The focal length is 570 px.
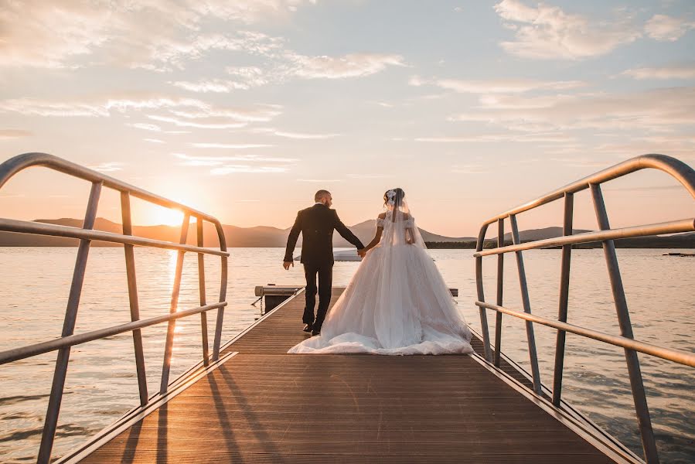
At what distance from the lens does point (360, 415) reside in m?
3.58

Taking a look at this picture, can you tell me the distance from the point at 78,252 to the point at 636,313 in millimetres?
19879

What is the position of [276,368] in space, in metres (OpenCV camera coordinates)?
(-0.64, 1.23, 5.17)

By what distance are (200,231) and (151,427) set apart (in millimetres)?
2151

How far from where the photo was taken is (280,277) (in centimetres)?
4469

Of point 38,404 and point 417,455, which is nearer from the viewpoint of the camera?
point 417,455

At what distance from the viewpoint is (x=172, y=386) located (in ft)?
14.1

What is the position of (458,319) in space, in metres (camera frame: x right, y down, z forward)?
(1.37, 1.08, 7.03)

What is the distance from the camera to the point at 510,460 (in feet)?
9.13

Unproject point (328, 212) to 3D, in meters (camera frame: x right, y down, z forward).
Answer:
(-0.28, -0.28, 8.26)

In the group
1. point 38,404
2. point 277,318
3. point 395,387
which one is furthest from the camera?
point 277,318

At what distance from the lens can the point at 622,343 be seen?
2.55m

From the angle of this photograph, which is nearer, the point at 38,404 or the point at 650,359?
the point at 38,404

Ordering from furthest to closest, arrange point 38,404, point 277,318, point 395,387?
1. point 277,318
2. point 38,404
3. point 395,387

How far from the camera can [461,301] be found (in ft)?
78.8

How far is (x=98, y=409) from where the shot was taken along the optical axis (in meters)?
7.51

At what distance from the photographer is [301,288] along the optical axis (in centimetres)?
1588

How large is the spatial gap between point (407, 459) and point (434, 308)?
14.5 ft

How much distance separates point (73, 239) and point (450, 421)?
93.1 inches

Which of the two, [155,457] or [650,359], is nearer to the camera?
[155,457]

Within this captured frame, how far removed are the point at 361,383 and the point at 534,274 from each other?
47.1 m

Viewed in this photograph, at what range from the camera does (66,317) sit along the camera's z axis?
8.93ft

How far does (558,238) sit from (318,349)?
3.42 m
